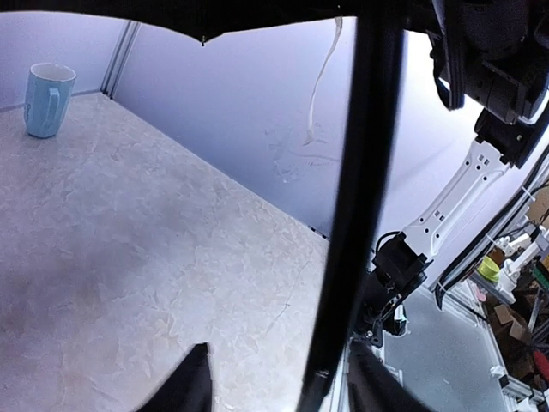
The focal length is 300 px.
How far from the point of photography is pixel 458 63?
0.128 meters

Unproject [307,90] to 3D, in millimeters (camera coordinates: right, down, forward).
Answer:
(68, -243, 605)

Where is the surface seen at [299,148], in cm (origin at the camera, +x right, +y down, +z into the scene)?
(5.4, -12.7, 66.2)

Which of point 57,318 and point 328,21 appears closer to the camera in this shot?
point 57,318

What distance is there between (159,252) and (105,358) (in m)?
0.167

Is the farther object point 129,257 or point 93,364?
point 129,257

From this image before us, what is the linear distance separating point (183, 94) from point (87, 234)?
0.452 meters

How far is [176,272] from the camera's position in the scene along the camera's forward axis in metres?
0.365

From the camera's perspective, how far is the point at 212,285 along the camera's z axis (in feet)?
1.247

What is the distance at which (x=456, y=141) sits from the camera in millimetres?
577

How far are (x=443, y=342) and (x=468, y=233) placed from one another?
269 mm

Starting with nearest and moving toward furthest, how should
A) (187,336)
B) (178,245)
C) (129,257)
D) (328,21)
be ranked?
(187,336) → (129,257) → (178,245) → (328,21)

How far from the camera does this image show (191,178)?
1.819ft

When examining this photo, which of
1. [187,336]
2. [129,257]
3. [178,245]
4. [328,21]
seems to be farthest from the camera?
[328,21]

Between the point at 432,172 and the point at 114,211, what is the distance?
2.074 ft

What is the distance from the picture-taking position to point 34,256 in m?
0.259

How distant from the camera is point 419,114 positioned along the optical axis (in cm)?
57.5

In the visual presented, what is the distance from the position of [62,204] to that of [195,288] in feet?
0.697

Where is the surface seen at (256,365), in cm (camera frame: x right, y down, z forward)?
(-2.2, 18.2, 31.5)

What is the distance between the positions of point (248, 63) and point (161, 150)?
26.1cm

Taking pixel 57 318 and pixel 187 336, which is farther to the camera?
pixel 187 336

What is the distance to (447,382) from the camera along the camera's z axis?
437 mm

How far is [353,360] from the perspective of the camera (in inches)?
3.14
